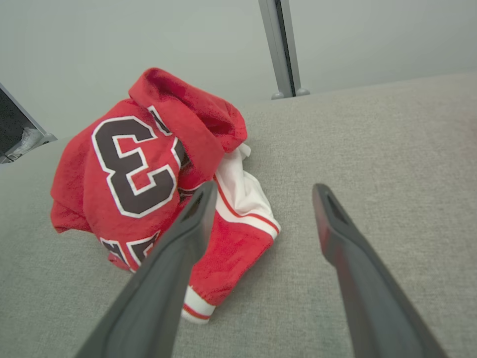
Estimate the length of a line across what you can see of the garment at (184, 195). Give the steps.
True size ≈ 15.6 cm
Edges: (86, 128), (265, 250)
Size in pixels = √((265 − 86)² + (250 − 128)²) = 217 px
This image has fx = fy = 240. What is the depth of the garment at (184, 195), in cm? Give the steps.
Depth = focal length × true size ÷ size in pixels = 240 × 15.6 ÷ 217 = 17.3 cm
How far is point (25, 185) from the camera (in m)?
0.392
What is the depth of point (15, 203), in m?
0.355
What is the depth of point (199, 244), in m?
0.085
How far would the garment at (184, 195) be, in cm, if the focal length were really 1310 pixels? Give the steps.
Depth = focal length × true size ÷ size in pixels = 1310 × 15.6 ÷ 217 = 94.2 cm
